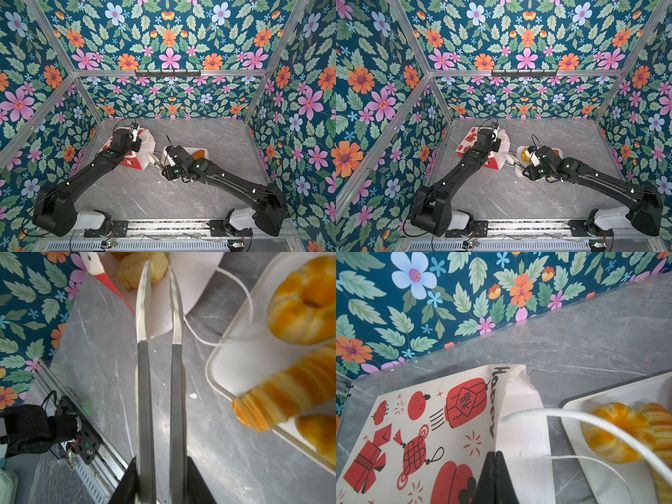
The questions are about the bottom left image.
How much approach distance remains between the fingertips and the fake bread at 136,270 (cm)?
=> 26.6 cm along the approach axis.
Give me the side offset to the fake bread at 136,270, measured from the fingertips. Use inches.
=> About 1.6 in to the left, I think.
